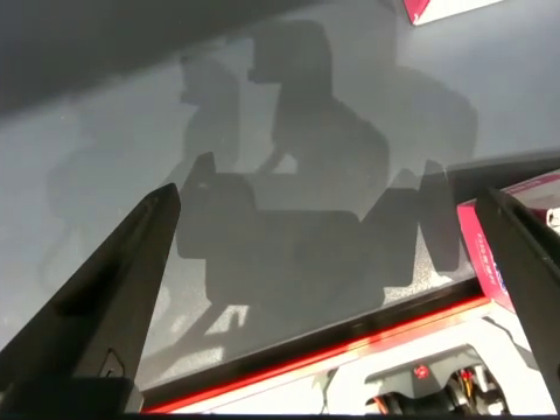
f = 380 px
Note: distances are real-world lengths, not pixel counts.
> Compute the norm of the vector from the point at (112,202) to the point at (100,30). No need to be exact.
approx. 3 in
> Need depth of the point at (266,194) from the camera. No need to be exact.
approx. 7 in
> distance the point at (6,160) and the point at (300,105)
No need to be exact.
approx. 5 in
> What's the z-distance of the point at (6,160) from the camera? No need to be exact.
approx. 7 in
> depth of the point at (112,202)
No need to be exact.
approx. 7 in
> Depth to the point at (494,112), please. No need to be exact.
approx. 6 in
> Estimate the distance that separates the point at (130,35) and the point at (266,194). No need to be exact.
approx. 4 in
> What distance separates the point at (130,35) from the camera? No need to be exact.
approx. 7 in
